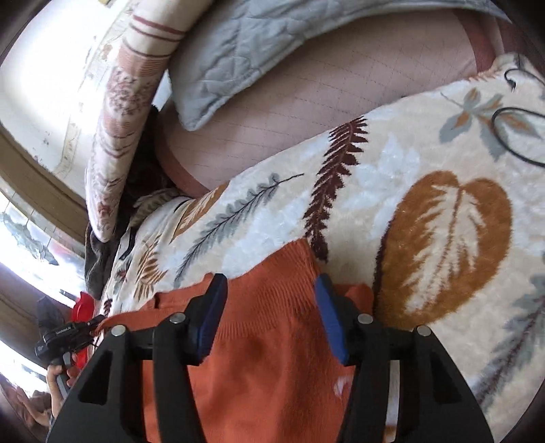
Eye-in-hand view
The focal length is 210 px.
[INFO] depth at the point at (118, 254) (centimeters): 54.2
[INFO] line length the point at (395, 364) to the point at (399, 86) (centimeters): 35.0
[INFO] nearer item, the point at (157, 183) vs the point at (213, 56): point at (213, 56)
[INFO] the point at (395, 364) camera depth (centimeters): 9.6
[INFO] measured depth of the point at (258, 247) (centimeters): 23.3
